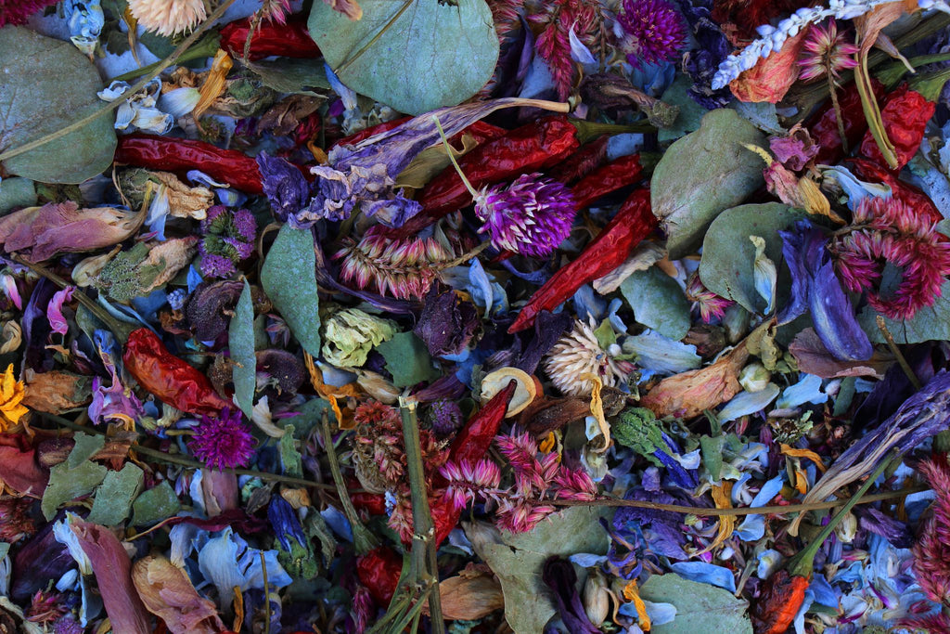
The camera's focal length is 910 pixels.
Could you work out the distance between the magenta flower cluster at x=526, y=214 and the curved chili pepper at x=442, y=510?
Roughly 7.0cm in a straight line.
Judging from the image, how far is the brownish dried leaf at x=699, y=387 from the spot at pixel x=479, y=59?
Close to 9.3cm.
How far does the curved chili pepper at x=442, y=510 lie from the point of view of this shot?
Roughly 20.8cm from the viewpoint.
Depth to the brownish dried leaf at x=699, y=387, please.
It's 21.8cm away.
